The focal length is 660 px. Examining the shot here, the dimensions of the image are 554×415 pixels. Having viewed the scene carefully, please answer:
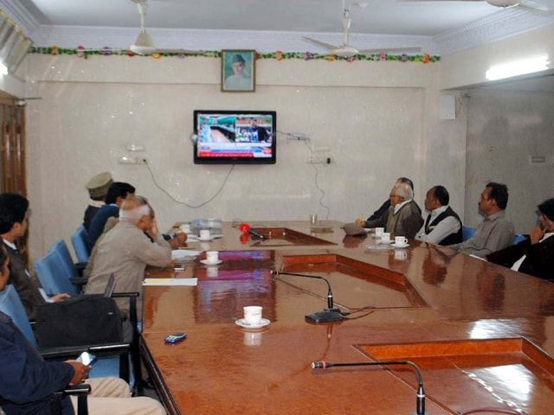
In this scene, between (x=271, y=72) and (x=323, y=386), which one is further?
(x=271, y=72)

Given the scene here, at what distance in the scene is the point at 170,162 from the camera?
25.8 feet

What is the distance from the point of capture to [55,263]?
3.82 metres

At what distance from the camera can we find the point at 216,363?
2.02 m

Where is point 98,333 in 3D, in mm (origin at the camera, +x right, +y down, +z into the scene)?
(-783, 552, 2890)

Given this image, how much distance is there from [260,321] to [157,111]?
574 cm

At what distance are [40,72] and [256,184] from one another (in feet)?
9.20

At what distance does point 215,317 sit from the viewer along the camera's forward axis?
2.63m

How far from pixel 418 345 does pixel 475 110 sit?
260 inches

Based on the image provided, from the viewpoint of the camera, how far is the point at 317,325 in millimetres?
2472

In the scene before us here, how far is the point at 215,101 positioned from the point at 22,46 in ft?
7.39

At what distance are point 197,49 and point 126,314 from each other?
483 centimetres

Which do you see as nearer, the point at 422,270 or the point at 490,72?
the point at 422,270

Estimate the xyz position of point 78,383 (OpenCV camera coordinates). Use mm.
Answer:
(-709, 629, 2353)

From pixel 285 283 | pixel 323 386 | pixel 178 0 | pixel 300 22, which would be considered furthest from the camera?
pixel 300 22

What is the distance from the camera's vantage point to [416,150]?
8359 millimetres

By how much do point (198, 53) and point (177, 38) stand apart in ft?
1.02

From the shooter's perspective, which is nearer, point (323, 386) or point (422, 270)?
point (323, 386)

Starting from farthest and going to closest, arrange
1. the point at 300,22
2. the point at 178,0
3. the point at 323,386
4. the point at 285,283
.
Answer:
the point at 300,22 > the point at 178,0 > the point at 285,283 > the point at 323,386

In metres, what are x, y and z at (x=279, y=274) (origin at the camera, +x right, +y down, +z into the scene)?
(0.01, 0.36, 3.58)

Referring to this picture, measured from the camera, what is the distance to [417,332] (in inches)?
93.2

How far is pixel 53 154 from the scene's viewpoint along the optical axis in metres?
7.63

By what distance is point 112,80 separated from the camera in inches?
300
